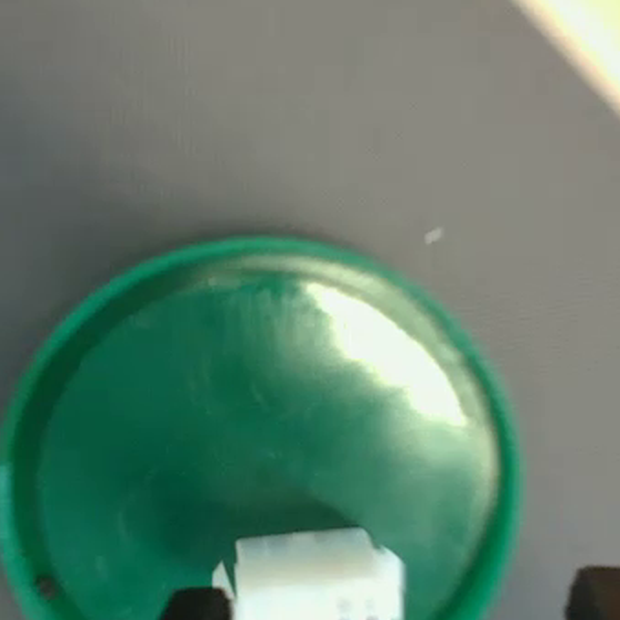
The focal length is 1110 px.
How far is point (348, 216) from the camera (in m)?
0.170
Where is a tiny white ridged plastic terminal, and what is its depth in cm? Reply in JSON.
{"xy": [306, 600], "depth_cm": 16.4}
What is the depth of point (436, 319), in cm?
17.4
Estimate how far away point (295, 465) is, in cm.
17.9
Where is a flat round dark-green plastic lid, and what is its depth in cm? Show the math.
Pixel: (127, 414)
Endpoints: (8, 405), (508, 557)
Size in the image = √((508 − 8)² + (557 − 405)²) = 523 px
Actual size ≈ 8.4 cm
Distance from the camera = focal length × actual size / size in the image = 1110 × 8.4 / 523 = 17.8 cm
